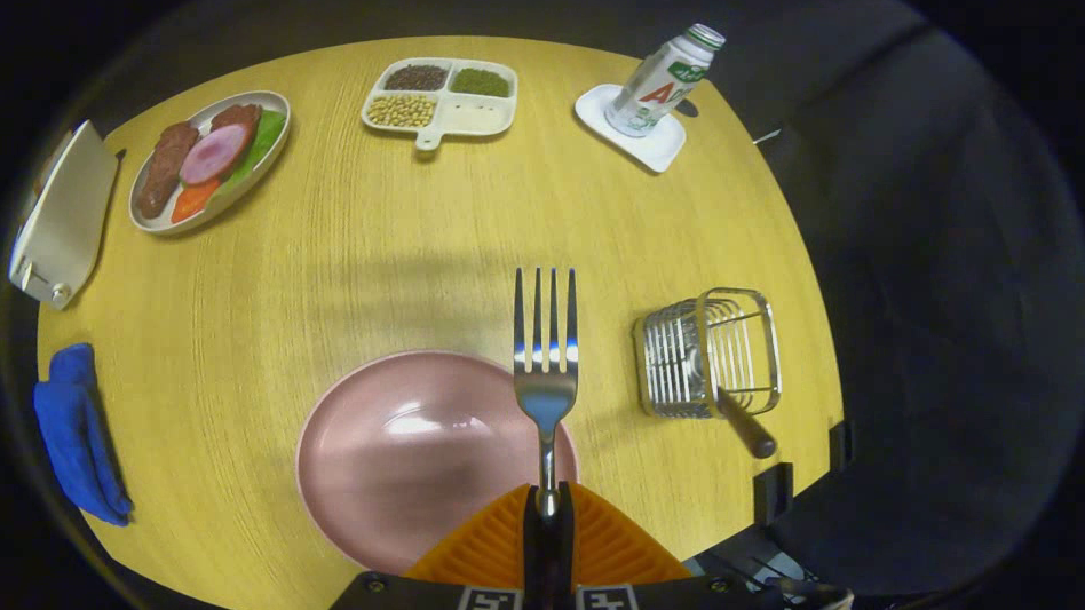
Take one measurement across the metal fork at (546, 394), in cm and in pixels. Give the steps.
Actual size ≈ 2.1 cm
Edges: (516, 394), (574, 395)
Size in pixels = √((574 - 516)² + (395 - 394)²) = 58 px
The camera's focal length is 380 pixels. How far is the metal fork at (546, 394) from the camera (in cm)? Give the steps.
Distance from the camera = focal length × actual size / size in pixels = 380 × 2.1 / 58 = 13.8 cm
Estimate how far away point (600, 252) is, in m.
0.336
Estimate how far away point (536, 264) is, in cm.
31.3
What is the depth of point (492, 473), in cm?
26.2
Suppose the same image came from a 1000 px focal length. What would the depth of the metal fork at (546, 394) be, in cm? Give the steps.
Distance from the camera = focal length × actual size / size in pixels = 1000 × 2.1 / 58 = 36.2 cm
